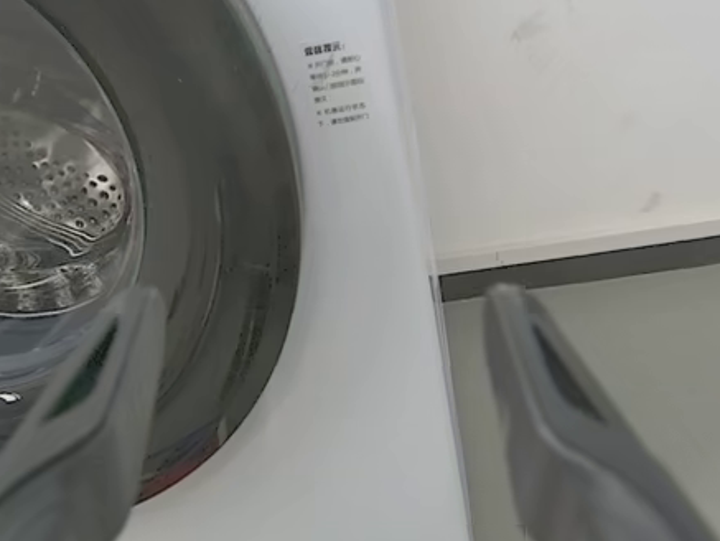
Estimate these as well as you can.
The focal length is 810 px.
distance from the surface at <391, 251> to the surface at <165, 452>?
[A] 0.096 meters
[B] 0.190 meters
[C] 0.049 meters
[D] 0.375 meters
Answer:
[B] 0.190 meters
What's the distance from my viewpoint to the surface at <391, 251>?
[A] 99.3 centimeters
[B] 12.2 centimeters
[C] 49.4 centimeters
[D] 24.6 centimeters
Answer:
[C] 49.4 centimeters
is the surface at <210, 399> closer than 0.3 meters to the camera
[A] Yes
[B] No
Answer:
[B] No
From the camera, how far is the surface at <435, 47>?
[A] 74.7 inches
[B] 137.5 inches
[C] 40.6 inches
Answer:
[C] 40.6 inches
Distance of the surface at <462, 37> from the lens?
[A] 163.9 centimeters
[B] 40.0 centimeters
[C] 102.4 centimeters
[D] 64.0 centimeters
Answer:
[C] 102.4 centimeters
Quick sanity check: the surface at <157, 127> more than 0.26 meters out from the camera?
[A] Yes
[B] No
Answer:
[A] Yes
